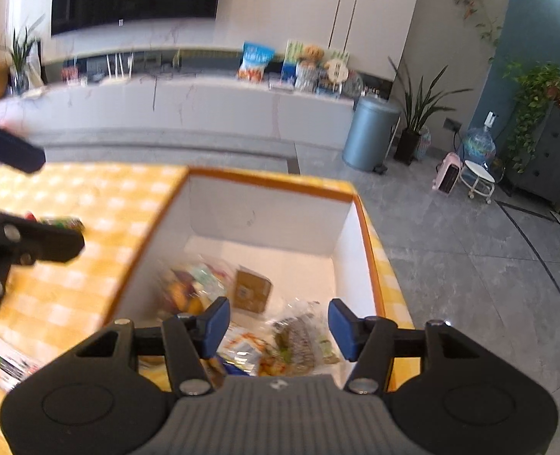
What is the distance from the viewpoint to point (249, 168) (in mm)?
1351

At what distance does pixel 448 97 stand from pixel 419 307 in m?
1.621

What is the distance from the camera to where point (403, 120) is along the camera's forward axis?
171.0 centimetres

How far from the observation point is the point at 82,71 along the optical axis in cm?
143.2

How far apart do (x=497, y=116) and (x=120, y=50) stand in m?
2.624

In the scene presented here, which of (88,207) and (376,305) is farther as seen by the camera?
(88,207)

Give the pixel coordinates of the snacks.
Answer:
(269, 345)

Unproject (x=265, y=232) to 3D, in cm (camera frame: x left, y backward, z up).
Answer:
(1.9, -38.4, -0.6)

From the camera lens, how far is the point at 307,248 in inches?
15.64

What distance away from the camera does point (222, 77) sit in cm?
155.2

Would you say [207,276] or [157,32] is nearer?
[207,276]

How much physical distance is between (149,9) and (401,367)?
75.25 inches

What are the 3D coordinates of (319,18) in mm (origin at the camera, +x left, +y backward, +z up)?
(-235, -1369, 1238)

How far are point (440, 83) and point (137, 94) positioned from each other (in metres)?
1.962

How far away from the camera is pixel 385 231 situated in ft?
3.809

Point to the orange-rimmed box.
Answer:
(277, 215)

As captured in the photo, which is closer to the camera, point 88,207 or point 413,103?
point 88,207

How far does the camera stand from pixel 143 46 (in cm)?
139.6

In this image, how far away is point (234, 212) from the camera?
1.197 ft
